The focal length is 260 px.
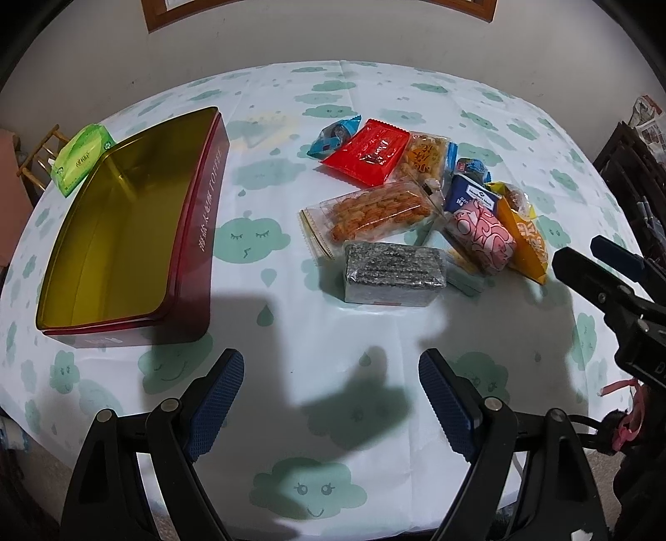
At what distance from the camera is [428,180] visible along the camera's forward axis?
196 millimetres

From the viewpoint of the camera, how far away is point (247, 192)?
211mm

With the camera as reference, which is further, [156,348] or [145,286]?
[145,286]

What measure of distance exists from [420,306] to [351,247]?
6.4cm

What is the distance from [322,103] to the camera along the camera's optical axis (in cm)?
28.8

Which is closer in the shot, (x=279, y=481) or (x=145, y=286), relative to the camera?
(x=279, y=481)

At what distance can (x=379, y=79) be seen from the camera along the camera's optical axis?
34.0cm

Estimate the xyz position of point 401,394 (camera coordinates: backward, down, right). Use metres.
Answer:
(-0.141, 0.068, 0.042)

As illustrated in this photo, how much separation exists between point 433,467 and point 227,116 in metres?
0.435

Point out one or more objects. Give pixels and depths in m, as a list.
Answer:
- desk (374, 104): 0.289 m
- seaweed pack (393, 270): 0.139 m
- red toffee tin (124, 232): 0.198 m

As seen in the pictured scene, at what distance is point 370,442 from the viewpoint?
12.9 centimetres

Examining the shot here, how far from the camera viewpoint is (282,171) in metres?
0.222

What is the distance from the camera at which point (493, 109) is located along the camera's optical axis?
12.89 inches

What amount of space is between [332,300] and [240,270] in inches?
2.76

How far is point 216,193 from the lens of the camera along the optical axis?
20.0 centimetres

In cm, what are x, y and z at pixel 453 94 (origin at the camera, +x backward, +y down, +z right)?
(-33.5, -34.3, 22.1)

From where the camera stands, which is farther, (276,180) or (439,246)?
(276,180)

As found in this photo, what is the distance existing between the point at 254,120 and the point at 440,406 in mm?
345
